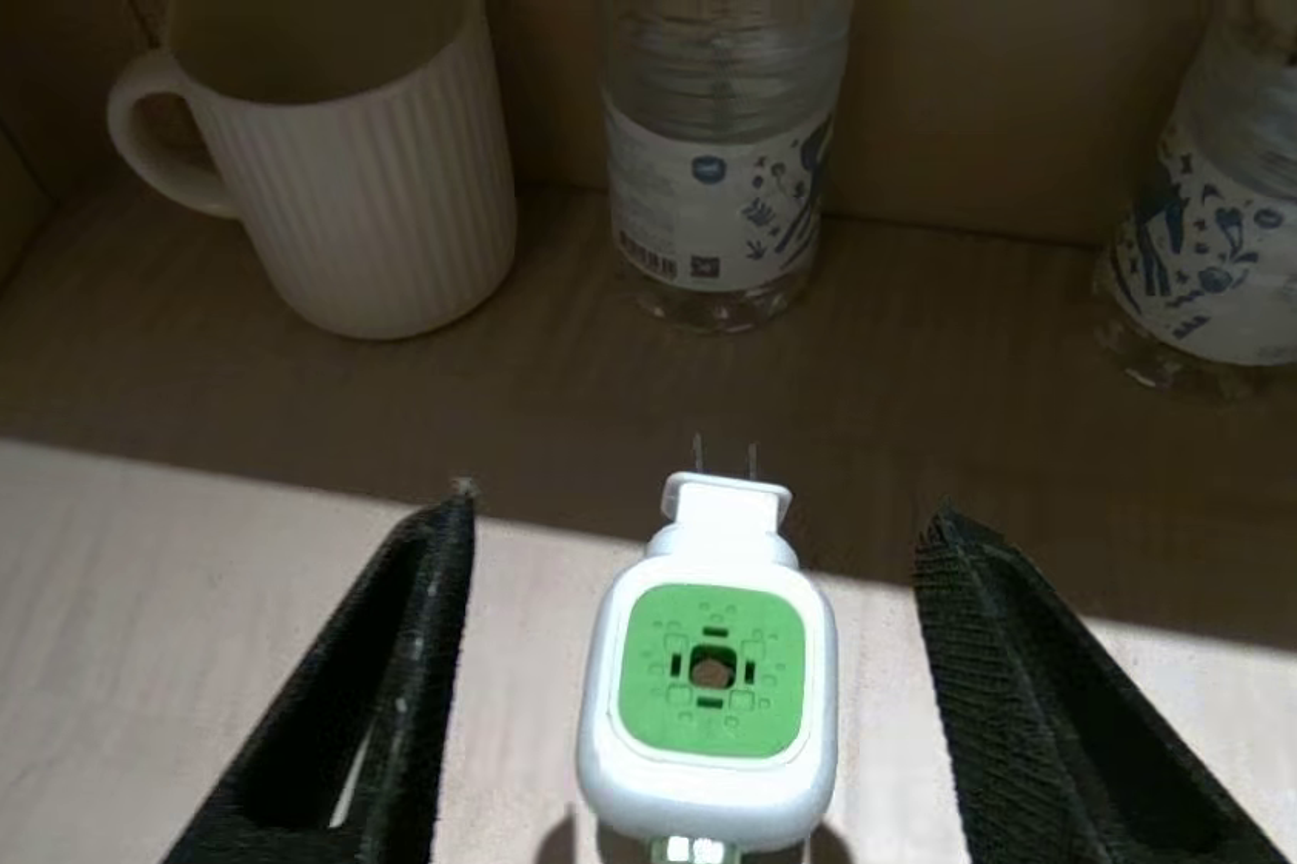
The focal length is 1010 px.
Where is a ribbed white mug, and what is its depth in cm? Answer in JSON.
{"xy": [362, 221], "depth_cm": 30.1}
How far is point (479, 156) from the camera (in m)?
0.303
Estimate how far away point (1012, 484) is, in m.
0.307
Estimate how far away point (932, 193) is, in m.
0.348
